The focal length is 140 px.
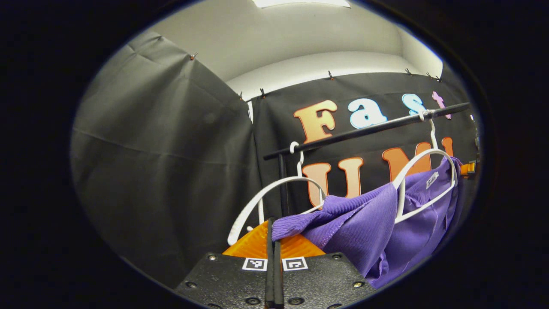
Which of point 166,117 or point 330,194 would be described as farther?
point 330,194

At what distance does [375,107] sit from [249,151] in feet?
2.69

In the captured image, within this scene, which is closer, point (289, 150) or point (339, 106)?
point (289, 150)

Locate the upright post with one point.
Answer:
(283, 186)

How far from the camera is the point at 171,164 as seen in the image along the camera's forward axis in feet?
1.08

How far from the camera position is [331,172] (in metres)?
0.63

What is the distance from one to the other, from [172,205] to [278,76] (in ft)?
7.39

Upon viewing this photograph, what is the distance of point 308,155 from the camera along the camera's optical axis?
704 millimetres

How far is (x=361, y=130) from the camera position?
0.708ft

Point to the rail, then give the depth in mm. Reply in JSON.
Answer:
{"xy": [364, 131], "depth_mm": 212}

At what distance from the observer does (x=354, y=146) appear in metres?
0.60

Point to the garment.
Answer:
(369, 231)

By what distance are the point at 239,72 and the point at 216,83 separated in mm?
2081

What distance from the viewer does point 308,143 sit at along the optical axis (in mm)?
288

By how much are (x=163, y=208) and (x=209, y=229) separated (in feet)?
0.64

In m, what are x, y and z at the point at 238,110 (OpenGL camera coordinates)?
(-0.231, 0.338, -0.834)

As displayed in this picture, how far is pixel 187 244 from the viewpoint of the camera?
0.902ft

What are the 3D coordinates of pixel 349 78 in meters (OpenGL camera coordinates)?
(0.539, 0.627, -0.715)

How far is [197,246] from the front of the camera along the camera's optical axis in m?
0.30

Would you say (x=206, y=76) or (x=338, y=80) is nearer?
(x=206, y=76)

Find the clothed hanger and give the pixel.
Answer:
(422, 178)
